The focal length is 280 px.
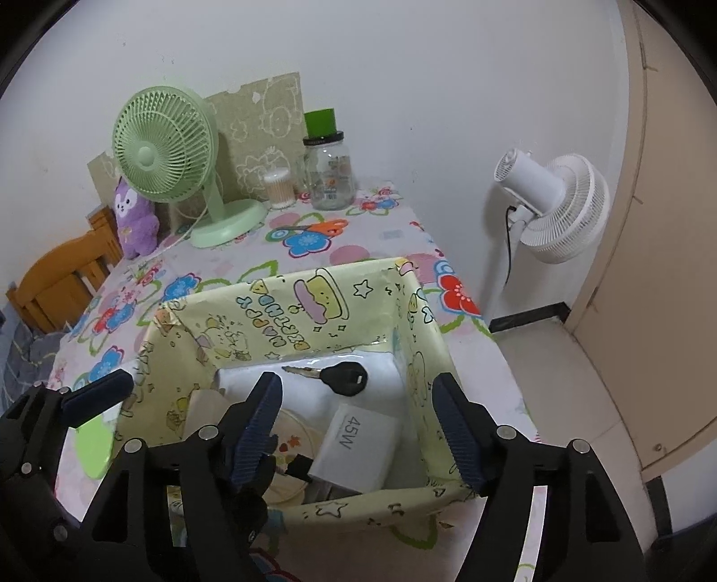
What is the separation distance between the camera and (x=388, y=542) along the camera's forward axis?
134 mm

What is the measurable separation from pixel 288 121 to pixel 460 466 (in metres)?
0.626

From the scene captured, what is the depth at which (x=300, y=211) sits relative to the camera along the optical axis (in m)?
0.505

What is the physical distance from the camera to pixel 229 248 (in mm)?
438

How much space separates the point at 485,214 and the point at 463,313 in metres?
0.562

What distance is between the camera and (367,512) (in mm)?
81

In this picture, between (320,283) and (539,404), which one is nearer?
(320,283)

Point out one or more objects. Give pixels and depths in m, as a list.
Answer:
- key (340,378): 0.221 m
- box (313,295): 0.194 m

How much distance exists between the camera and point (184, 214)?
0.564 metres

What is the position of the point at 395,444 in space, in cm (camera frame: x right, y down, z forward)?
(2.5, 8.7, 15.8)

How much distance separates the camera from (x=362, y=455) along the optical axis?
0.152 metres

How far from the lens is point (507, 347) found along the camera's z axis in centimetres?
107.2

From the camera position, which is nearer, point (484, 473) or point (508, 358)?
point (484, 473)

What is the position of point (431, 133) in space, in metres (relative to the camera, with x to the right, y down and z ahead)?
(0.173, -0.400, 0.530)

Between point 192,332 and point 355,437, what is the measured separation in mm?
155

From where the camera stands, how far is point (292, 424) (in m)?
0.183

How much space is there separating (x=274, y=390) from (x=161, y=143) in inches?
16.03
